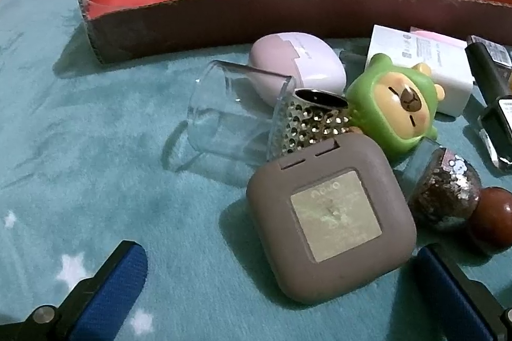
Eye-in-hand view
Operator: Compared with panning left, does panning the camera right carry more or less chance of the green bear toy at (392, 111) blocking the middle of the view?
A. more
B. less
Robot: A
Operator: Once the photo is flipped left to right, which side of the frame holds the dark red ball at (495, 220), right or left?
A. right
B. left
Robot: B
Operator: Would cropping away the right half of the photo leave the green bear toy at (392, 111) in it?
A. no
B. yes
Robot: A
Operator: Where, left or right, would the dark red ball at (495, 220) be in a left-right mirrored copy of the picture?
A. left
B. right
Robot: A
